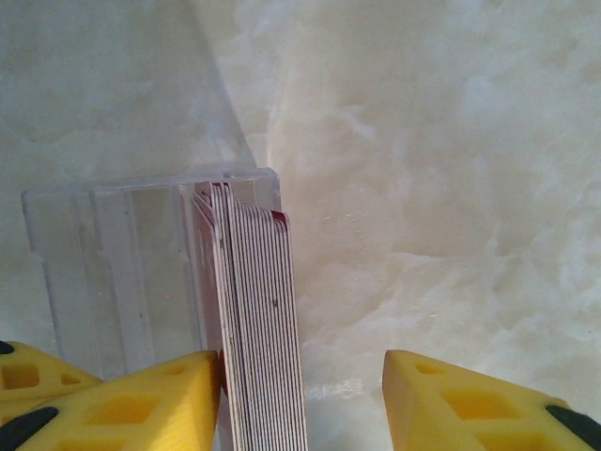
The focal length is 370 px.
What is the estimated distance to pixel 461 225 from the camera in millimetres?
158

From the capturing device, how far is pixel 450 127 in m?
0.153

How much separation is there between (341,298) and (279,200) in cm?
5.3

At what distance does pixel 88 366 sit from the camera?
19.5 cm

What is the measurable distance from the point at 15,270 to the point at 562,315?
0.266 m

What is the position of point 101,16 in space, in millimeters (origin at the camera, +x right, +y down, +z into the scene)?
(-90, -96, 165)

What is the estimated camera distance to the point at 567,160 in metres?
0.149

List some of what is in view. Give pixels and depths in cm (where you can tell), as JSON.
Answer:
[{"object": "clear acrylic stand", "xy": [113, 263]}, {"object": "counter", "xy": [451, 188], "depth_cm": 15.7}]

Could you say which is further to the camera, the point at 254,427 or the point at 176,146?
the point at 176,146

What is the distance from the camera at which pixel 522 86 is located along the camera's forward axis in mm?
147

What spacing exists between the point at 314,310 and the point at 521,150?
11.2 centimetres

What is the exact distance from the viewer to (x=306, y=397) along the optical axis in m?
0.180

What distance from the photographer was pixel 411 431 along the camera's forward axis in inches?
2.87

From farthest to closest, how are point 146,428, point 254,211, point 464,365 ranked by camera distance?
point 464,365
point 254,211
point 146,428

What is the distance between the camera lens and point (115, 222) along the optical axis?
180 mm

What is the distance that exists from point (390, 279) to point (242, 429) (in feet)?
0.312

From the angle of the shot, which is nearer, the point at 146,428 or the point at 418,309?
the point at 146,428

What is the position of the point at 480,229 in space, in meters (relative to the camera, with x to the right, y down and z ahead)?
(0.077, 0.000, 0.158)
